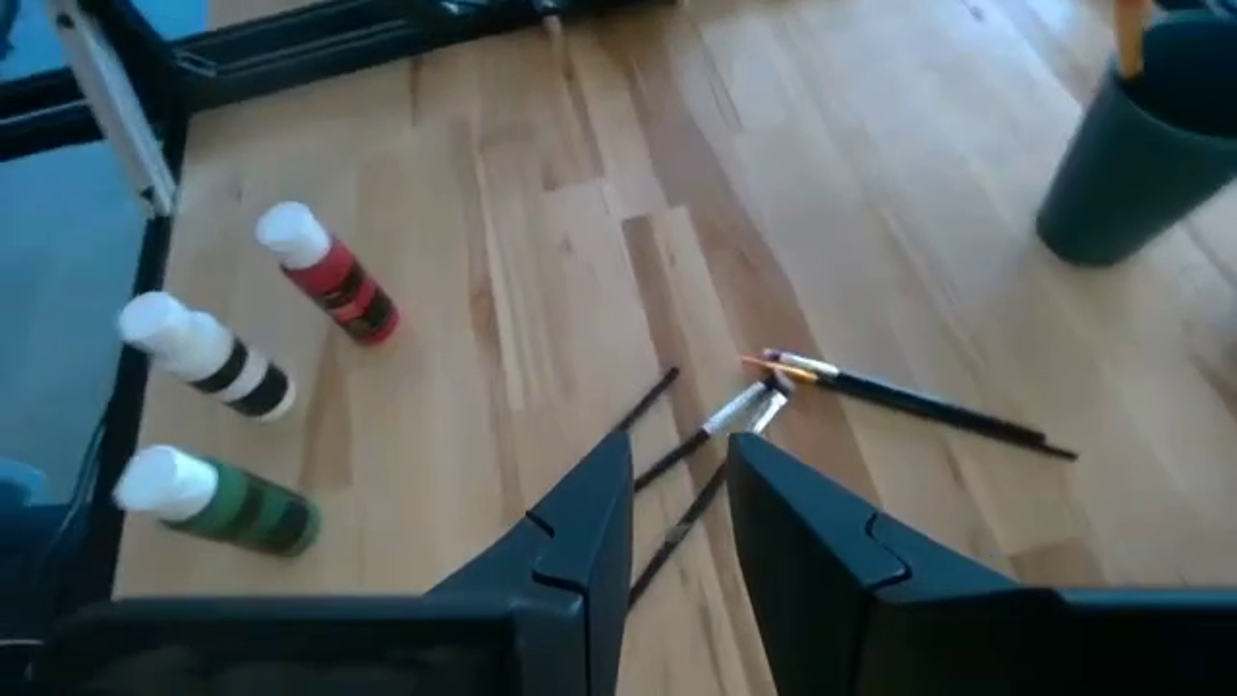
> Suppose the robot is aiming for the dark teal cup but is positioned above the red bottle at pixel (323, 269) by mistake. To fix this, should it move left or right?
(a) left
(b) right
(b)
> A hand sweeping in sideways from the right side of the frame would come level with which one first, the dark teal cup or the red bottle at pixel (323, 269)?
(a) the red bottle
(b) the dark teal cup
(b)
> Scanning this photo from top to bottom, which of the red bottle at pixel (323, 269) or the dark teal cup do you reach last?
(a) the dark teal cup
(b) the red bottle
(b)
